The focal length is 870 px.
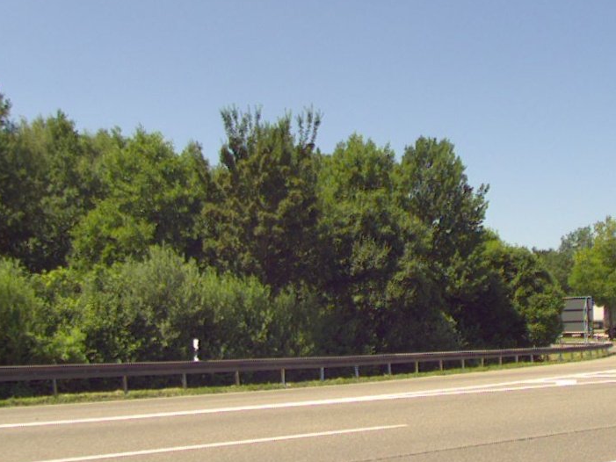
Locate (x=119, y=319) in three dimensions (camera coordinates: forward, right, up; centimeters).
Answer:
(2820, -615, -277)

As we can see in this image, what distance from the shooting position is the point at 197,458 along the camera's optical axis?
9.04 meters

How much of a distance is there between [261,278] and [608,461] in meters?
26.5

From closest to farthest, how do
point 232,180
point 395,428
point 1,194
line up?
1. point 395,428
2. point 232,180
3. point 1,194

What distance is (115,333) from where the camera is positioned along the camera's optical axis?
91.8 feet

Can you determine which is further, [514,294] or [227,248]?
[514,294]

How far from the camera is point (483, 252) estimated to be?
47569 millimetres

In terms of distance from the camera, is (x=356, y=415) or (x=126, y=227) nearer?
(x=356, y=415)

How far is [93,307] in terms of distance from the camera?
2848 centimetres

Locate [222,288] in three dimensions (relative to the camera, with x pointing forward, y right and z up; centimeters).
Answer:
(3183, -314, -204)

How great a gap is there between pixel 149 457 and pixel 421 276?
3110 centimetres

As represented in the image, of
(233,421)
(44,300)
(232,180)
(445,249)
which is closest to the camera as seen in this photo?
(233,421)

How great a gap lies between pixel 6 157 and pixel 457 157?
2318 cm

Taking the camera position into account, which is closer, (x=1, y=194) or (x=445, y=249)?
(x=1, y=194)

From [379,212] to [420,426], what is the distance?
27.8 metres

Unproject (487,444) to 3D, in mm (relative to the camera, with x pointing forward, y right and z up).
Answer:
(10216, 2121, -2437)

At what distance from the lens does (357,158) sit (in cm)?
4402

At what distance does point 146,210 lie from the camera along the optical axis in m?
35.5

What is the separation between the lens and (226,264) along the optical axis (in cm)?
3381

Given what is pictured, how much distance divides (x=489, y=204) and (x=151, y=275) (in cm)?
2345

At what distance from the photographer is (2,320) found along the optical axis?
25.5 meters

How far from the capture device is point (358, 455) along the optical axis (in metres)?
9.36

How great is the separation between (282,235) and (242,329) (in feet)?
18.8
